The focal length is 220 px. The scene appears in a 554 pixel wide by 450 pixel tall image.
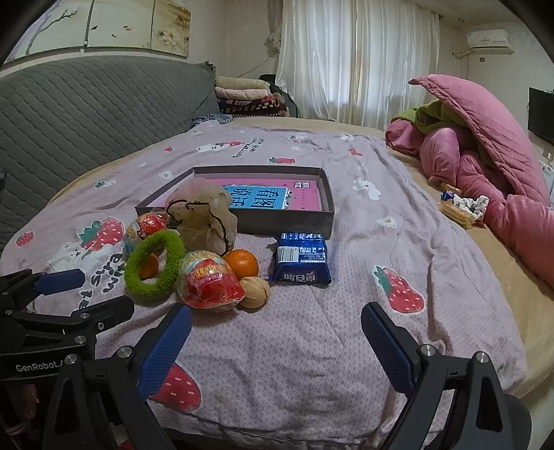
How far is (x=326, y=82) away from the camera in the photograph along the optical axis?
7.650 feet

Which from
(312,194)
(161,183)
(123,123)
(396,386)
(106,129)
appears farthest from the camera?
(123,123)

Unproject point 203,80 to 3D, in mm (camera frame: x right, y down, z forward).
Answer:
(-612, -1233, 1481)

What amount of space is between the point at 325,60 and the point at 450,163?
256.7 centimetres

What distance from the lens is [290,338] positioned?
0.16 meters

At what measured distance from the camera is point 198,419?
0.11m

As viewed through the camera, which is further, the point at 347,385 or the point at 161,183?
the point at 161,183

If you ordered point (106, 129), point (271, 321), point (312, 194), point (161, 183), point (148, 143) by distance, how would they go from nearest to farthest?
1. point (271, 321)
2. point (312, 194)
3. point (161, 183)
4. point (106, 129)
5. point (148, 143)

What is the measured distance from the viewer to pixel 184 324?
9.9cm

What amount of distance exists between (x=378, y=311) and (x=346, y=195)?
0.34 metres

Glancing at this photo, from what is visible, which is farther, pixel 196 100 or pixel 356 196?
pixel 196 100

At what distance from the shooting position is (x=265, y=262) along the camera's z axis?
0.817 feet

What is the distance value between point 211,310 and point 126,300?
72 millimetres

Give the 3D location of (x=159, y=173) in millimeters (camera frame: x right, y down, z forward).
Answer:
(-310, -141, 512)

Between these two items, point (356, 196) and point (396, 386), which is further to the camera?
point (356, 196)

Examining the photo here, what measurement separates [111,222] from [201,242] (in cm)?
22.2

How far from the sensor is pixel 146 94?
0.89 m

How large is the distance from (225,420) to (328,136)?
998mm

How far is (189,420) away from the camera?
0.11 meters

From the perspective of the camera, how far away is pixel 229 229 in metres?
0.23

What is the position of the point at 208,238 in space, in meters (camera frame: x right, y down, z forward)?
(-0.076, 0.014, 0.237)

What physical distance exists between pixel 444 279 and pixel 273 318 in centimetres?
21.4

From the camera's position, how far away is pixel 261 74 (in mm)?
2381
